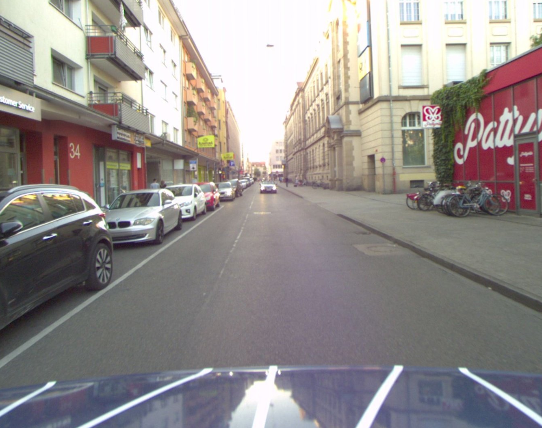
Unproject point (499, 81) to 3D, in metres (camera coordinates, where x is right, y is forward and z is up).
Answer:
(7.78, 12.15, 4.51)

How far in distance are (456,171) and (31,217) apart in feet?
51.7

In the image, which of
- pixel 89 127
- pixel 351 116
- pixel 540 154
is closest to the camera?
pixel 540 154

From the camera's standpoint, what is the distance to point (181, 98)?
33902 millimetres

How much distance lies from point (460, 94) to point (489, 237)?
7853 mm

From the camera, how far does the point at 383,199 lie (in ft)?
76.8

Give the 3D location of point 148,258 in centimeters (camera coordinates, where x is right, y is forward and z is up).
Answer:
(-280, 866, -98)

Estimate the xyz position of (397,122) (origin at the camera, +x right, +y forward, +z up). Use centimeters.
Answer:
(945, 2693, 683)

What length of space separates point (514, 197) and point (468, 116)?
13.3ft

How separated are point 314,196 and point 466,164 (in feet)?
50.6

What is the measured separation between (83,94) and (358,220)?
1213cm

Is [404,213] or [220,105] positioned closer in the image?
[404,213]

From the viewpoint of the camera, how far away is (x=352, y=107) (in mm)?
32343

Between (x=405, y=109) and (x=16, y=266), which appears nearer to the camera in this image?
(x=16, y=266)

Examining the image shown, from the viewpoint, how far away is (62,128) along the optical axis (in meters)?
11.2

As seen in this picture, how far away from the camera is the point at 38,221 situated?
460cm

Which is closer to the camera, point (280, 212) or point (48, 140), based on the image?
point (48, 140)

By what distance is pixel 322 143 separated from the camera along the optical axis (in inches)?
1904

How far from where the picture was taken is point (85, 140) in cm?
1516

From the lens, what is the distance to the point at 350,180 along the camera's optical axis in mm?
32822

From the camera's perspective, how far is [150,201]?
1205 cm

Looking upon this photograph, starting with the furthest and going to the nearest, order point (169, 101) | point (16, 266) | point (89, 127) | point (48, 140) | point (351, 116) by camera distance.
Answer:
point (351, 116) → point (169, 101) → point (89, 127) → point (48, 140) → point (16, 266)

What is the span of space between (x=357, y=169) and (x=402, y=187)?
20.1 feet
